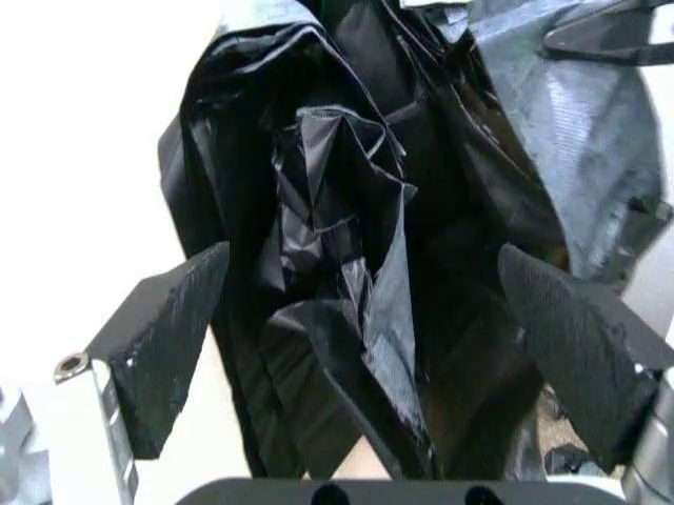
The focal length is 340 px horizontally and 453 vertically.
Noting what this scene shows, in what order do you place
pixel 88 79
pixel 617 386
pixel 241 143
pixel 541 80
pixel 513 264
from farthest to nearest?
pixel 88 79
pixel 241 143
pixel 541 80
pixel 513 264
pixel 617 386

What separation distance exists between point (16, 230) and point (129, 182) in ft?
0.263

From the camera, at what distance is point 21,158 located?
0.810 ft

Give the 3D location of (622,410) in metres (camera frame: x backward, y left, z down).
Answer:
(-0.073, -0.061, 0.025)

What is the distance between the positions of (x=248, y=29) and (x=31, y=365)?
27.2 centimetres

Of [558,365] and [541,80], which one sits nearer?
[558,365]

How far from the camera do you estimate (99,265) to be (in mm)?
282

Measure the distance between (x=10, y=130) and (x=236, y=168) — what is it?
175 millimetres

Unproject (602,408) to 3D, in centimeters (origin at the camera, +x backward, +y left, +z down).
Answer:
(-7.8, -6.1, 2.6)

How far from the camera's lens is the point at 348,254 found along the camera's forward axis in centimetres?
20.6

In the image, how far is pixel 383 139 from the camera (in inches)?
7.49

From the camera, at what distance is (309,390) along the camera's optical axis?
0.276 metres

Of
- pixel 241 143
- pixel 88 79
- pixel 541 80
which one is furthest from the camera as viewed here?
pixel 88 79

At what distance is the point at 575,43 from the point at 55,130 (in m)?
0.343

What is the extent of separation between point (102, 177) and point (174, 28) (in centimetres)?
10.8

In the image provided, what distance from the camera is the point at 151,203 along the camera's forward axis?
292 millimetres

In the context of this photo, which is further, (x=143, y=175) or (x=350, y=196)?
(x=143, y=175)

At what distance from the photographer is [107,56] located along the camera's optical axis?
25.9 cm

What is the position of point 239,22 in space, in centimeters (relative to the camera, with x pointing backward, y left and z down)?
(-17.6, 5.1, -9.2)

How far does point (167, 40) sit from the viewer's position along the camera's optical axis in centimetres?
27.6

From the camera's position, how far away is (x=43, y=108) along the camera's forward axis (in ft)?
0.813

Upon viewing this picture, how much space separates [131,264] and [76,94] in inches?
4.21

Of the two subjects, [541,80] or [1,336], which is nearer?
[541,80]
